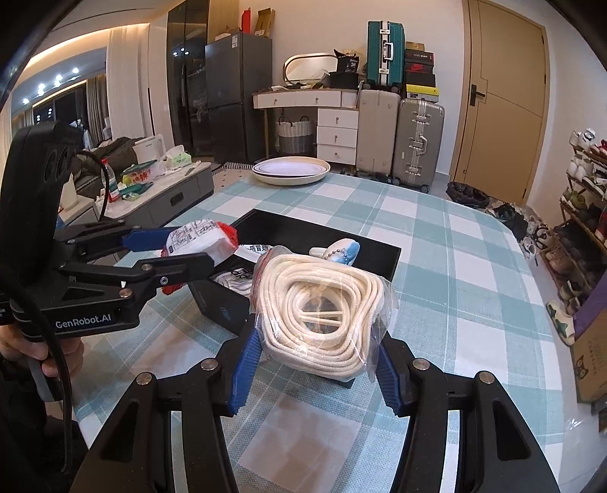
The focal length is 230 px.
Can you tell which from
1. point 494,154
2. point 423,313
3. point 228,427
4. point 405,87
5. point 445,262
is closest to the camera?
point 228,427

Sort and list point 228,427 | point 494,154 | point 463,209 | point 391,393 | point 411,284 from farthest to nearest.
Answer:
point 494,154 → point 463,209 → point 411,284 → point 228,427 → point 391,393

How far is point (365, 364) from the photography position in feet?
0.32

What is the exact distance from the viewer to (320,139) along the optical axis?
177.2 centimetres

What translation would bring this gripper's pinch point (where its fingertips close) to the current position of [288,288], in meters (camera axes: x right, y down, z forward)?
(-0.015, -0.023, -0.003)

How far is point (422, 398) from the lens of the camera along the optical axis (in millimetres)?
59

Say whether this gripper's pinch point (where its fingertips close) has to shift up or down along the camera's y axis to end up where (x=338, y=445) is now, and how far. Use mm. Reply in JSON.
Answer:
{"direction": "down", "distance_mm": 107}

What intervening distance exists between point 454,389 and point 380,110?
6.075 feet

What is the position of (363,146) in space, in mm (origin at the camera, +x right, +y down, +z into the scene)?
(385, -929, 1667)

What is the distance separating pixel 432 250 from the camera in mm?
342

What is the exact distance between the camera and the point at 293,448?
0.14 m

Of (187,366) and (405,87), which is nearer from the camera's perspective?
(187,366)

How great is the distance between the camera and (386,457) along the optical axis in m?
0.13

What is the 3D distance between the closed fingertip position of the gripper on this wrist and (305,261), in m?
0.04

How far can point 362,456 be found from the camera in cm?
13.3

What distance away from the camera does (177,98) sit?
1.98 meters

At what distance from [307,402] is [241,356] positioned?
0.396 ft

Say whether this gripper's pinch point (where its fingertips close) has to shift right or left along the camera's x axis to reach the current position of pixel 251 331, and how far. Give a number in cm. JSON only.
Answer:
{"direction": "left", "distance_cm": 3.0}

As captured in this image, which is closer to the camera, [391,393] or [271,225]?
[391,393]

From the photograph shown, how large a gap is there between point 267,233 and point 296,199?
20.7cm

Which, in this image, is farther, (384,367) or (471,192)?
(471,192)

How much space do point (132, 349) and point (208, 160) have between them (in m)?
2.71

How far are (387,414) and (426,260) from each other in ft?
0.76

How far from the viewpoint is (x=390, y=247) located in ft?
0.72

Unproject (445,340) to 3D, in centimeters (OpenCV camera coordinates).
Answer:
(14.3, 8.4, 21.6)

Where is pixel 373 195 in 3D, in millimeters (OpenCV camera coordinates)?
(129, -150, 493)

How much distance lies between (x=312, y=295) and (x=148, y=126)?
12.589 feet
